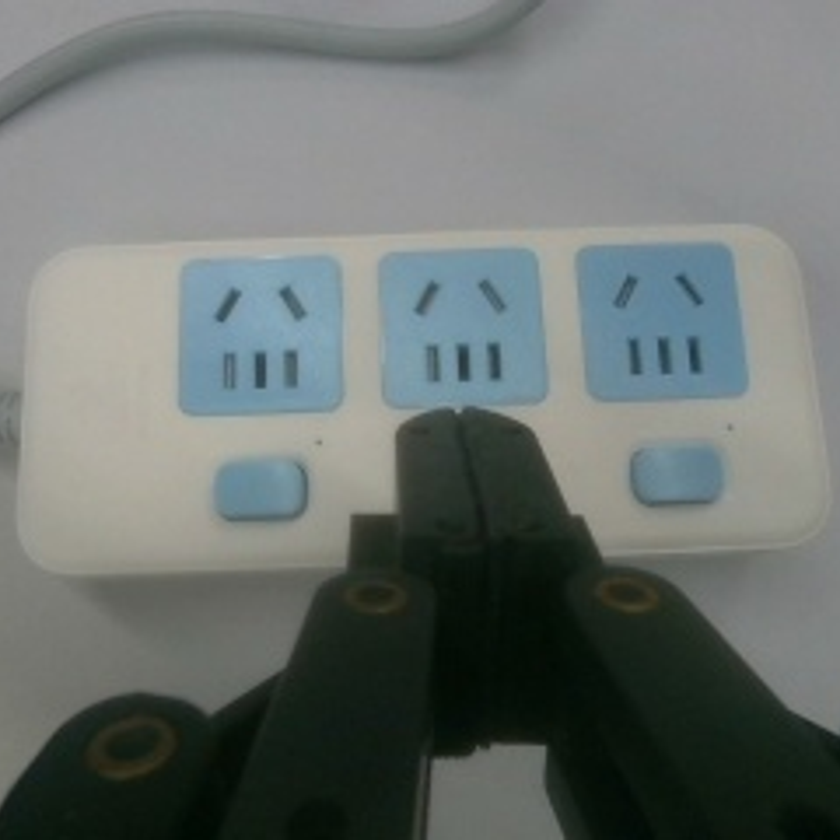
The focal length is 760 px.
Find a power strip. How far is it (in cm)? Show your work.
Position in the image: (236, 358)
Edge pixels: (26, 412), (813, 386)
Size in pixels = sqrt((813 - 26)^2 + (412 - 386)^2) = 787 px
True size ≈ 16.3 cm
Distance = focal length * true size / size in pixels = 760 * 16.3 / 787 = 15.7 cm
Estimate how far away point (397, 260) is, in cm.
16.2
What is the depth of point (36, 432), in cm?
15.5
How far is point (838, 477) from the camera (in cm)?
18.5
